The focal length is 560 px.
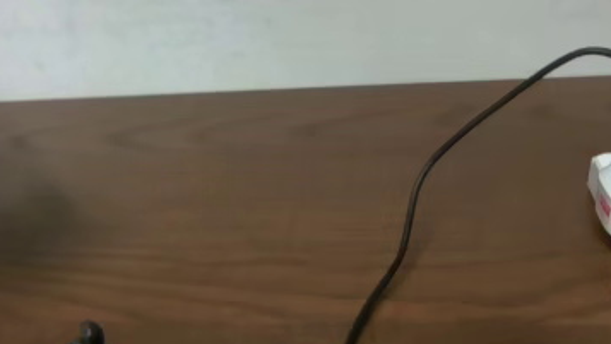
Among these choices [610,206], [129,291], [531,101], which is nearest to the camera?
[610,206]

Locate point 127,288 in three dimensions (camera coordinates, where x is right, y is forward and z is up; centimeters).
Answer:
(-11.6, 38.4, -7.7)

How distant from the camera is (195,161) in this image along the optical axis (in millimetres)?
523

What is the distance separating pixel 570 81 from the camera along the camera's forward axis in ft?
1.832

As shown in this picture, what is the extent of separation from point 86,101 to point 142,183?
0.778ft

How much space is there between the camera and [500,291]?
32.3cm

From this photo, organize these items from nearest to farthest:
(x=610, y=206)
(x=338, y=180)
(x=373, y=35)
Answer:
(x=610, y=206), (x=338, y=180), (x=373, y=35)

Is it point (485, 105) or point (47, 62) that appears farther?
point (47, 62)

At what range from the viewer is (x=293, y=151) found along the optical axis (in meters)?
0.513

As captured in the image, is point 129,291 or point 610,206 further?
point 129,291

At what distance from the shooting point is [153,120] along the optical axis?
617 mm

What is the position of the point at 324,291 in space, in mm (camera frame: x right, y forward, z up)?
(13, 351, -75)

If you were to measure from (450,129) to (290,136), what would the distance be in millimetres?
153

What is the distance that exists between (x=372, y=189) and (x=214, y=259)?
0.132 meters

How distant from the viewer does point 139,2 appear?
624mm

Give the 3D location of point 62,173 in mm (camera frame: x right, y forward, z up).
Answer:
(-220, 540, -2)

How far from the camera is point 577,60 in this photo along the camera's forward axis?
1.842 feet

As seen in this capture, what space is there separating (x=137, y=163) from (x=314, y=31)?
0.743ft

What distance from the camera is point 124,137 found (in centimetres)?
58.8

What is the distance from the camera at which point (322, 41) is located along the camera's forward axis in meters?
0.605

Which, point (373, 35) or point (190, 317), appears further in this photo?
point (373, 35)

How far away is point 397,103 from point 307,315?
29.8 cm

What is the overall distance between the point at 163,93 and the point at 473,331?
1.608 feet
